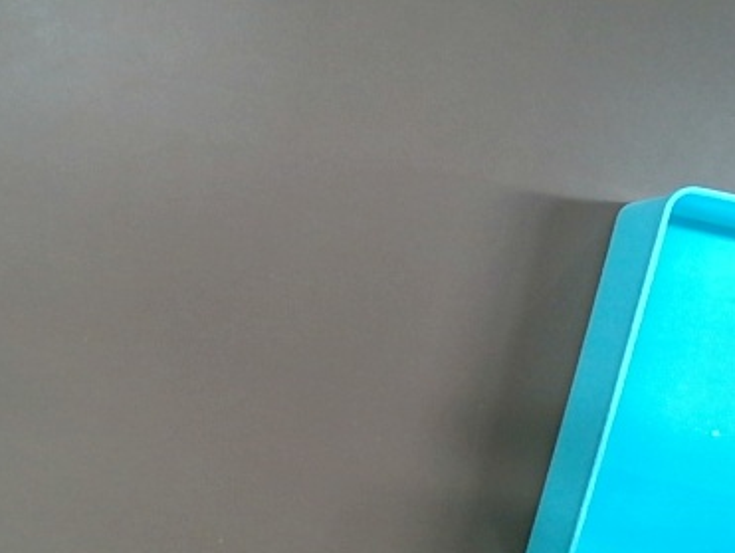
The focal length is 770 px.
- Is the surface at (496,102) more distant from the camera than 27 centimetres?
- yep
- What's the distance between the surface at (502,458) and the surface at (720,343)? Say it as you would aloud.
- eighteen centimetres
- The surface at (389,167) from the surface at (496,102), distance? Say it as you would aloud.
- nine centimetres
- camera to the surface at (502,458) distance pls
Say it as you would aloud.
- fifty-seven centimetres
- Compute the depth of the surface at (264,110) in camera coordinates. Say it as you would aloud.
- fifty-four centimetres
